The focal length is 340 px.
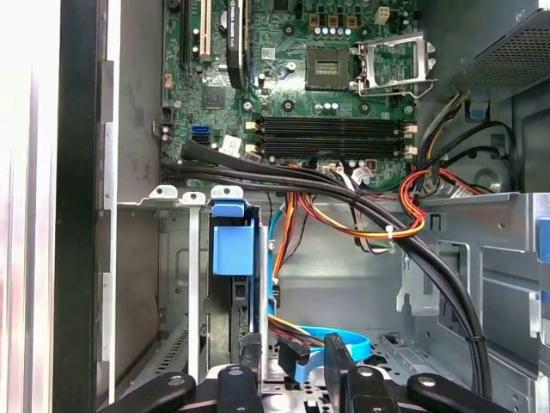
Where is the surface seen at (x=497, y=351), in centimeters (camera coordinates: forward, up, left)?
(21.9, -9.2, -14.5)

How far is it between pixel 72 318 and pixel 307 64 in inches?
11.30

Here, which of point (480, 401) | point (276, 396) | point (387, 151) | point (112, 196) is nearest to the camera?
point (480, 401)

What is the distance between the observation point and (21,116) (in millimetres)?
334

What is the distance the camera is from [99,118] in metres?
0.170

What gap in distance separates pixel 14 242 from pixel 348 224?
333mm

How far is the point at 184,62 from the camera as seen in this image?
0.316 m

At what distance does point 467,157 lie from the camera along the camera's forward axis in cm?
34.5

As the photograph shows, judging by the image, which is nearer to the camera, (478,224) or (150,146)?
(478,224)

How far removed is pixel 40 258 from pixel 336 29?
1.209 ft

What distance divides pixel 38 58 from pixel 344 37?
1.002 ft

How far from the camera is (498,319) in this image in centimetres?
21.7

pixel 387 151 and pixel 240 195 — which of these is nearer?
pixel 240 195

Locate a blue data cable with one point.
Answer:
[344,340]

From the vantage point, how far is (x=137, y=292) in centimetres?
26.8

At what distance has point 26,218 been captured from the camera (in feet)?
1.091

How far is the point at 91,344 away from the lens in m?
0.164

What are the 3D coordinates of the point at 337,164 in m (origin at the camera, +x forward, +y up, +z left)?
(0.317, 0.042, -0.058)
